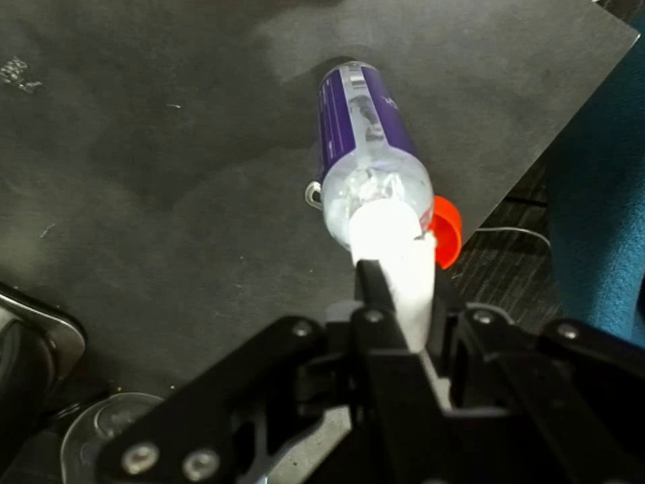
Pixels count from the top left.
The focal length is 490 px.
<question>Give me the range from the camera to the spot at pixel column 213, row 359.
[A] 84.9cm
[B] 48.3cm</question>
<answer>[B] 48.3cm</answer>
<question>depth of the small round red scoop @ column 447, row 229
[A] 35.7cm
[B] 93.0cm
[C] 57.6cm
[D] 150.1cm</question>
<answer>[A] 35.7cm</answer>
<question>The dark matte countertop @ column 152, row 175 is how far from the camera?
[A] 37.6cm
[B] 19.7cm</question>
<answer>[A] 37.6cm</answer>
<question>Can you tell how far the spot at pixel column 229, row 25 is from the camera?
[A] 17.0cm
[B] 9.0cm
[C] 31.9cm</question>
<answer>[C] 31.9cm</answer>
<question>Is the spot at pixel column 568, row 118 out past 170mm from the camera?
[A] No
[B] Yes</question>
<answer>[B] Yes</answer>
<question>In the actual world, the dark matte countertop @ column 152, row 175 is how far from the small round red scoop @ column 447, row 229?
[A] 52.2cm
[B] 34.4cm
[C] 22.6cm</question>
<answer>[C] 22.6cm</answer>
